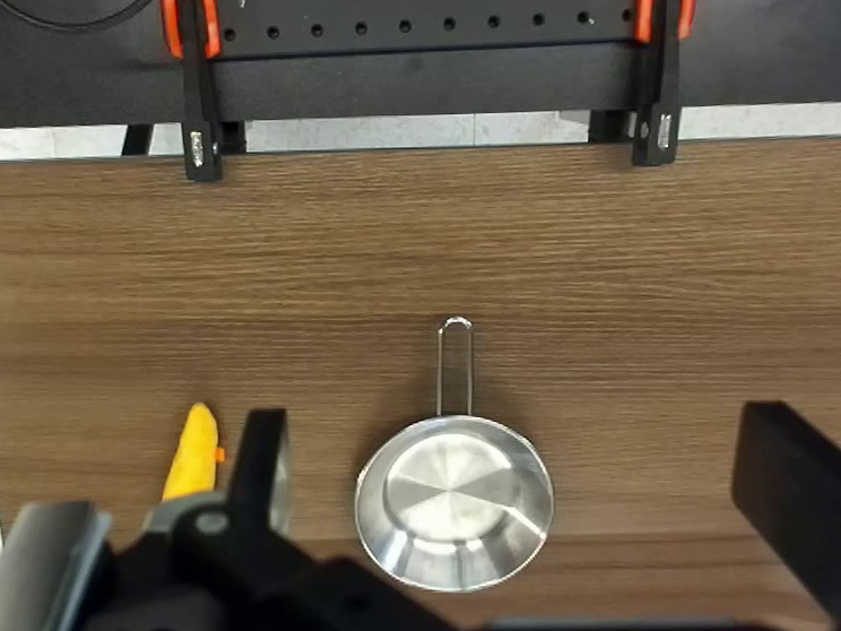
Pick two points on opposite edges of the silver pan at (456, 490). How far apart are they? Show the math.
Actual size ≈ 11.9 cm
Edge pixels: (400, 432), (551, 513)
Size in pixels = √((551 - 400)² + (513 - 432)²) = 171 px
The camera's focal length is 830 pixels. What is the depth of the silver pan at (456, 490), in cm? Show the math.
Distance from the camera = focal length · actual size / size in pixels = 830 · 11.9 / 171 = 57.8 cm
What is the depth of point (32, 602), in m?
0.097
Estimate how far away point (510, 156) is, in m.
0.508
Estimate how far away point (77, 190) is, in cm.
52.0
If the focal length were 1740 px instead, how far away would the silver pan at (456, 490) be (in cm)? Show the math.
Distance from the camera = focal length · actual size / size in pixels = 1740 · 11.9 / 171 = 121.1 cm
